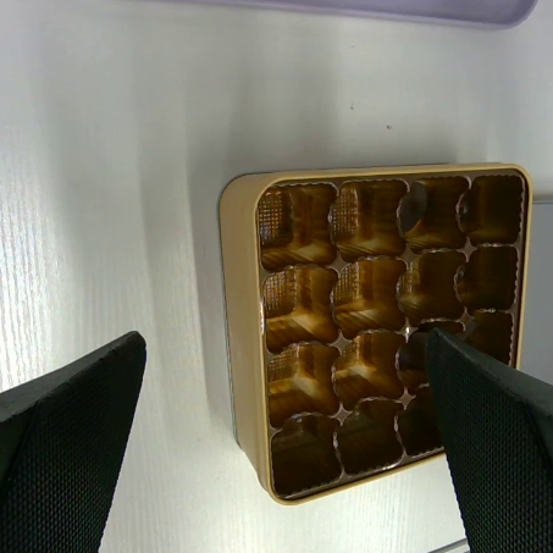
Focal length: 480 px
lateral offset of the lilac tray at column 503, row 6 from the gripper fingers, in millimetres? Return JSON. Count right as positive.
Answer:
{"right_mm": 147}
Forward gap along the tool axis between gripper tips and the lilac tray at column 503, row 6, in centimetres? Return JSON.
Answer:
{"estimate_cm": 26.1}
